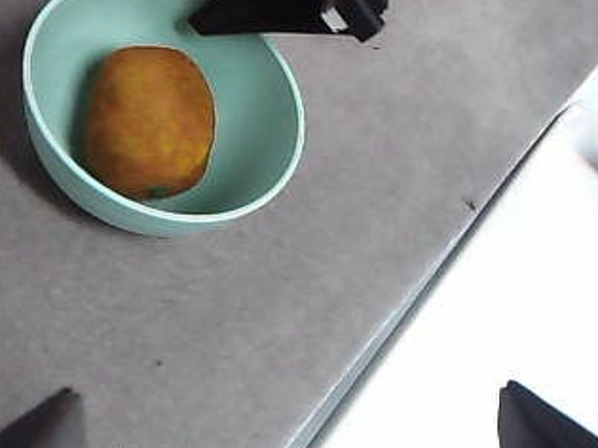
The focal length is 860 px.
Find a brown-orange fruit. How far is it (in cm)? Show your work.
Pixel: (150, 126)
Endpoints: (86, 122), (213, 122)
Size in the image = 213 - 86 = 127 px
True size ~ 5.4 cm
Distance = focal length * true size / size in the image = 860 * 5.4 / 127 = 36.6 cm
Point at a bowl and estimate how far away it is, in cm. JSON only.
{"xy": [109, 12], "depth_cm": 37.9}
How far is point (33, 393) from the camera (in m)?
0.33
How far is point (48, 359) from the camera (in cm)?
33.9
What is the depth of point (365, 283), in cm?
42.5
